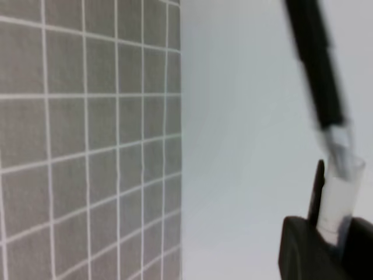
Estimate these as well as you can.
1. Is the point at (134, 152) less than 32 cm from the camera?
no
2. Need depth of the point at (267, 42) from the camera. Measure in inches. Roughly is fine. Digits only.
16
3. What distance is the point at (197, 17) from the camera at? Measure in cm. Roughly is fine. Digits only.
44
